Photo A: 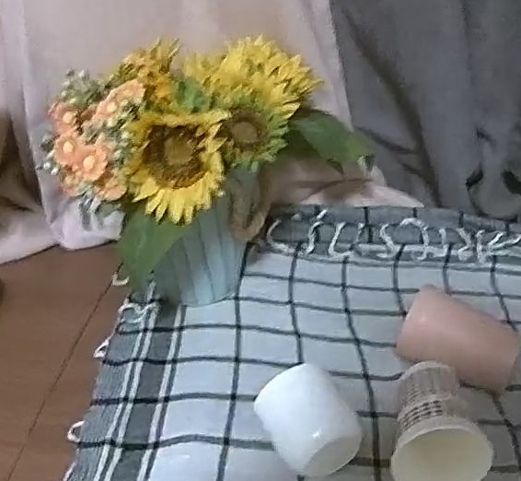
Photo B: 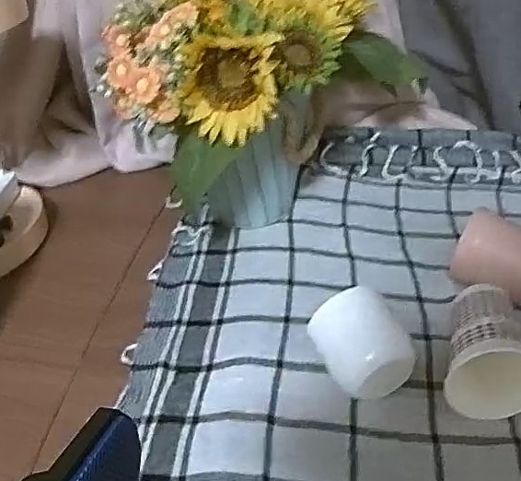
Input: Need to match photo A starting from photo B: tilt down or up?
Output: Up.
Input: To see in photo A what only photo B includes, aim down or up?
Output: Down.
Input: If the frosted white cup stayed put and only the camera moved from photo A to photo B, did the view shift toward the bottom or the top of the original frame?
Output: The bottom.
